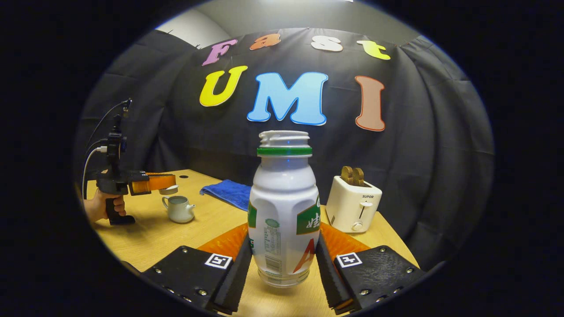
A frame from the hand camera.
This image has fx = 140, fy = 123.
**Depth-wise, the white toaster near [352, 204] or the blue towel near [227, 193]: which comes first?**
The white toaster.

**how far away is the open teapot near [179, 208] from the camera in this shot**
10.7 inches.

**Is it the point at [376, 193] or the point at [238, 138] that's farther from the camera?**
The point at [238, 138].

**Compute the depth of the point at [351, 193] in camera coordinates.**
13.1 inches.

**What distance is the point at [240, 176] from the camera at?**
26.1 inches.

